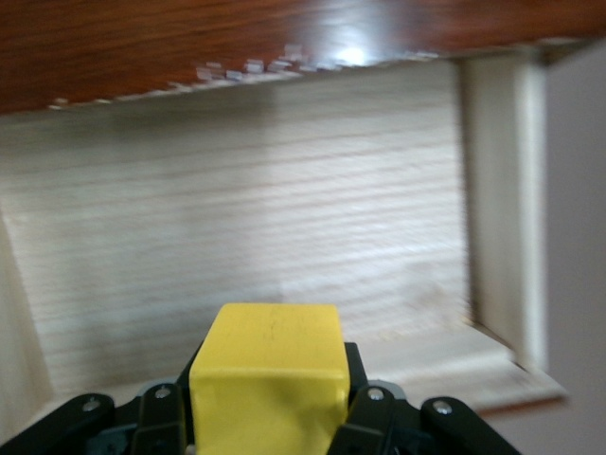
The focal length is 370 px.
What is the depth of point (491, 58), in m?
0.218
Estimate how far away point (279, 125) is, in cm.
23.0
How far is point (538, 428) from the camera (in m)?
0.300
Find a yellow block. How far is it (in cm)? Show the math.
Position in the image: (270, 372)
Edge pixels: (189, 379), (348, 379)
Span in pixels = 348 - 189 = 159 px
Actual span ~ 4.9 cm
Distance from the camera = focal length * actual span / span in pixels = 370 * 4.9 / 159 = 11.4 cm
